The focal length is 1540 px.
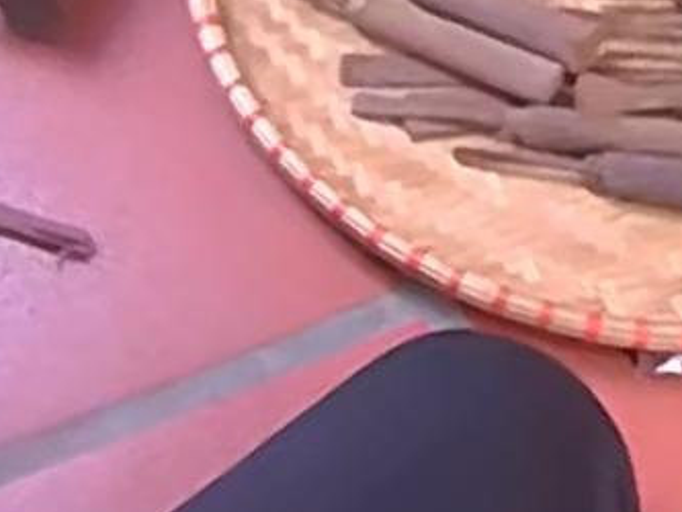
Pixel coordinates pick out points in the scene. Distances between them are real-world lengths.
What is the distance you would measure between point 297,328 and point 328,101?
12.9 centimetres

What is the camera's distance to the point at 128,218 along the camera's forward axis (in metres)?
0.753

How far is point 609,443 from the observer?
56.6cm

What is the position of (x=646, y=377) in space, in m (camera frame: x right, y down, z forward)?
(0.143, 0.057, 0.726)

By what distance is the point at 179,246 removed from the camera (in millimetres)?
744

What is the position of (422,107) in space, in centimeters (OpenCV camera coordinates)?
(4.2, -7.6, 78.5)

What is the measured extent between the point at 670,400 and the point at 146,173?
27.5 cm

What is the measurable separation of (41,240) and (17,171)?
4.4cm

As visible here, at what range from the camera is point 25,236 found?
0.750m

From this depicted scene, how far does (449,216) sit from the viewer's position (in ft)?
2.511

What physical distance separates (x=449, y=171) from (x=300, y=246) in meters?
0.091

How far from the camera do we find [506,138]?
2.551ft

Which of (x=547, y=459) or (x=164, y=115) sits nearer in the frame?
(x=547, y=459)

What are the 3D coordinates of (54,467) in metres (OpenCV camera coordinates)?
(-0.130, 0.096, 0.701)

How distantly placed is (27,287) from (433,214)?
0.202 meters

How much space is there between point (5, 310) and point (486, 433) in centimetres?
29.1

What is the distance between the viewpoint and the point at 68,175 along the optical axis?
76.4 centimetres

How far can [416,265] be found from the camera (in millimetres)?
721

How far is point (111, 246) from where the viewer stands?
749 mm
